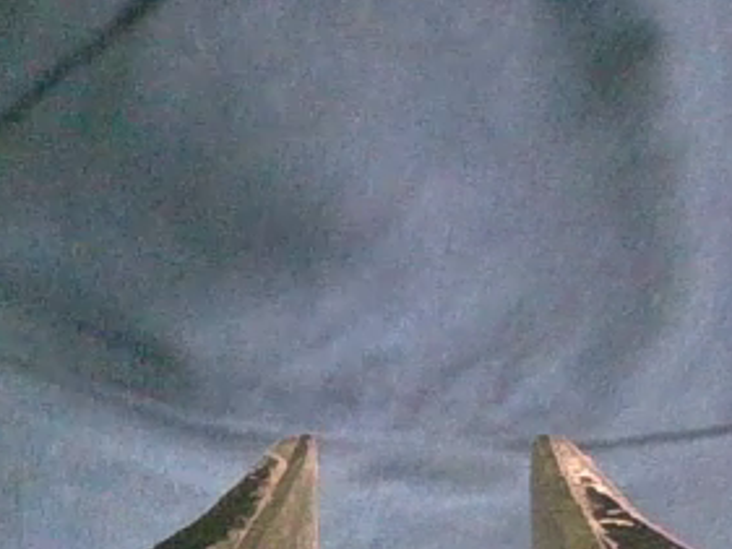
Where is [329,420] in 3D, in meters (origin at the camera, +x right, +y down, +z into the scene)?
(-0.007, 0.026, 0.182)

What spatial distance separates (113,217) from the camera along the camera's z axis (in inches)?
6.20

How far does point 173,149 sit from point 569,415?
93 mm

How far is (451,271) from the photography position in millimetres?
180

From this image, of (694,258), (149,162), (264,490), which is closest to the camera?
(264,490)

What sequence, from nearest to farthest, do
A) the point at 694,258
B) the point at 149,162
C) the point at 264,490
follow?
the point at 264,490 → the point at 149,162 → the point at 694,258

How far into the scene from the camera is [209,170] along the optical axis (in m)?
0.159

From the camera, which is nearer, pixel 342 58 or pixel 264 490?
pixel 264 490

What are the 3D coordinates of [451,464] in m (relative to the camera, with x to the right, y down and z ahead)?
(0.016, 0.036, 0.194)

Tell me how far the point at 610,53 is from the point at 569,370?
60mm

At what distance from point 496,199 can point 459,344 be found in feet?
0.091

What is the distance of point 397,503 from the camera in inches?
7.58

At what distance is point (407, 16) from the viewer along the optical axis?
0.162 m

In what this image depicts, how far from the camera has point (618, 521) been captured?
0.105m

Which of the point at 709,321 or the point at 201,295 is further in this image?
the point at 709,321

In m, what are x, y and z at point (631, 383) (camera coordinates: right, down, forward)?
(0.053, 0.022, 0.201)

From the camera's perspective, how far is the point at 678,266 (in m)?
0.197

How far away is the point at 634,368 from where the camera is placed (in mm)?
199

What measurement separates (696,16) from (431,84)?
5.4 centimetres

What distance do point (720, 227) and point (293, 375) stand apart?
0.295 ft

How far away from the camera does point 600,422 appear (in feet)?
0.663

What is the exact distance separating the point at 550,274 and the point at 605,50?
0.041 metres
